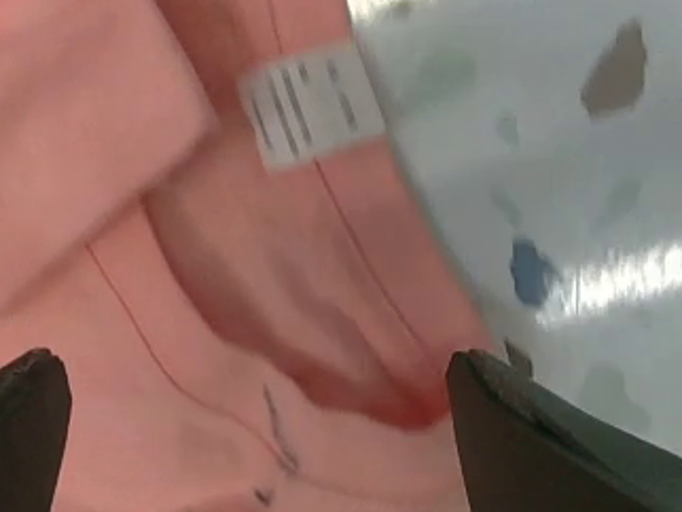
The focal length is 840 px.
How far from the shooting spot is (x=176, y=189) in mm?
224

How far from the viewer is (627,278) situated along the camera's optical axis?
0.708 feet

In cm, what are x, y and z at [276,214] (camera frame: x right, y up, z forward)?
(-1.8, 1.1, 22.3)

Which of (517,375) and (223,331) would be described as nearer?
(517,375)

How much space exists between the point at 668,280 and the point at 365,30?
98 millimetres

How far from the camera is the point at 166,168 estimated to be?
0.681 ft

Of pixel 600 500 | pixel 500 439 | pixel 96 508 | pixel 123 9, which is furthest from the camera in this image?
pixel 96 508

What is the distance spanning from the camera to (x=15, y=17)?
21.6 cm

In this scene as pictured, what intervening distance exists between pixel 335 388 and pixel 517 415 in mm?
121

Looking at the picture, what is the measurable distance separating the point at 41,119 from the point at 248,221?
6.0 centimetres

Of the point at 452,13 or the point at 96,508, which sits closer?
the point at 452,13

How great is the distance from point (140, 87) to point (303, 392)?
0.308 feet

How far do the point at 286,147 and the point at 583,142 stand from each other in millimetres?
73

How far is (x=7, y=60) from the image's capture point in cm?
21.4

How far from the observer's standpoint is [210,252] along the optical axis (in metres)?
0.228

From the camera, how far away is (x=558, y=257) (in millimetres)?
217

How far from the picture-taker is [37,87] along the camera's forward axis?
0.211 m

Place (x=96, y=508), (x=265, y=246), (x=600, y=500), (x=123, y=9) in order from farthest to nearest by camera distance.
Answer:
(x=96, y=508)
(x=265, y=246)
(x=123, y=9)
(x=600, y=500)

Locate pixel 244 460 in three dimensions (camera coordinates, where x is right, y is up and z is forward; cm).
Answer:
(-2.8, -6.0, 24.1)

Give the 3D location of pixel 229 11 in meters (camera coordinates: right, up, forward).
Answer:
(-0.028, 0.062, 0.210)

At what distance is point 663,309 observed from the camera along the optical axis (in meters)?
0.217

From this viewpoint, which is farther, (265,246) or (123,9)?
(265,246)

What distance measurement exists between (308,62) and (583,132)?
7.0 cm
